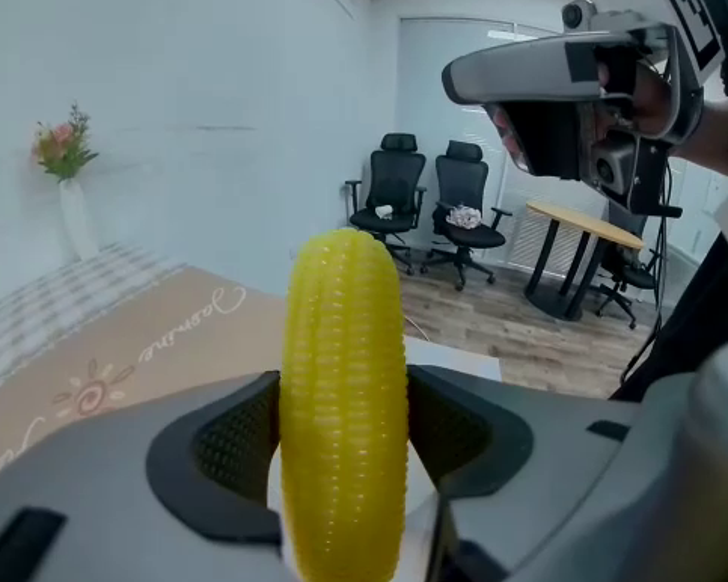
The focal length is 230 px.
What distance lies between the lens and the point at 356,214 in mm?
1969

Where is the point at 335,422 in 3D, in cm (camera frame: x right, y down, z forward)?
(-0.8, 4.3, 6.9)

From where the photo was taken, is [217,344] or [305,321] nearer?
[305,321]

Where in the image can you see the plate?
(422, 505)

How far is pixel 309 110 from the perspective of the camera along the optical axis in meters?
1.101

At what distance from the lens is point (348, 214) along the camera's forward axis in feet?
7.087

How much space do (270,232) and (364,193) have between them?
1.472 meters

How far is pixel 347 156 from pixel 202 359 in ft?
6.476

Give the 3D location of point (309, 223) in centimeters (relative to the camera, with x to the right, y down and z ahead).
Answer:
(-38.1, -47.4, 151.7)

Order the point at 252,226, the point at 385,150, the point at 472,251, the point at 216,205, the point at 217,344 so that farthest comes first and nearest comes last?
the point at 472,251 → the point at 385,150 → the point at 252,226 → the point at 216,205 → the point at 217,344

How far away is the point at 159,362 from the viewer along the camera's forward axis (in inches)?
7.84

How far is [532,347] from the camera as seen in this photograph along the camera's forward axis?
54.73 inches

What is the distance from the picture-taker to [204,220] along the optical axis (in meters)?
0.736

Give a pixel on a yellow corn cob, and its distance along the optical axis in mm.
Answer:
[344, 424], 69 mm

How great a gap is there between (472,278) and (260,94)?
218.0 cm

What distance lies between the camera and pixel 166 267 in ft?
1.186

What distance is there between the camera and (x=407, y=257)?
7.597ft

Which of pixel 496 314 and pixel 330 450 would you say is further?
pixel 496 314

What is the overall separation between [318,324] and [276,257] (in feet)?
4.316
